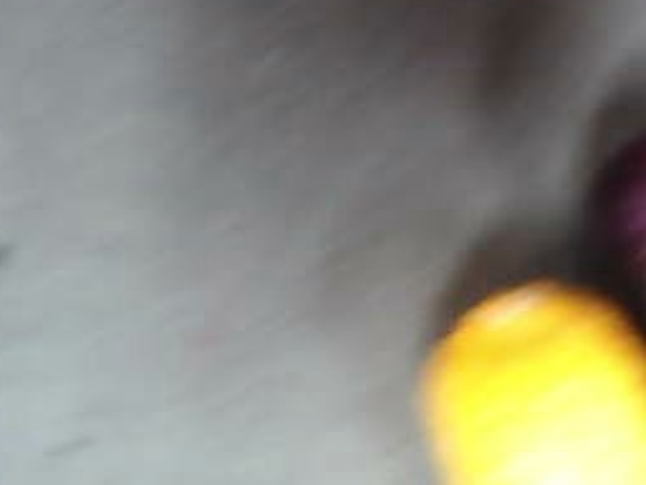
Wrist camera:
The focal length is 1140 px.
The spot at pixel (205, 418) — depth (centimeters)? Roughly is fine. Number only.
23
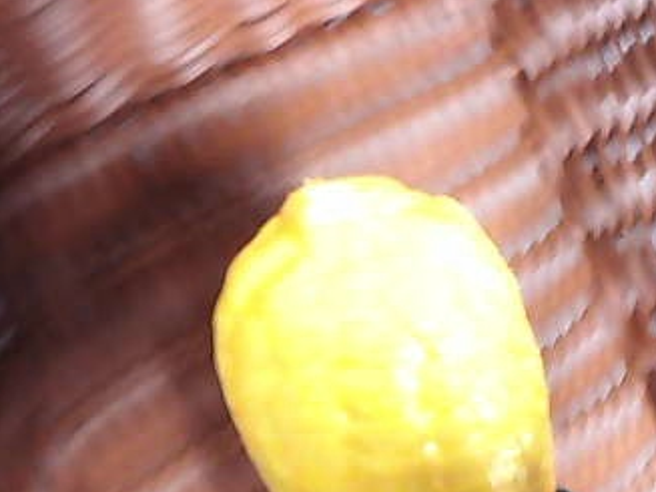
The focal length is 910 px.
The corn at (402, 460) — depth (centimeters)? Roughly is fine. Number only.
14
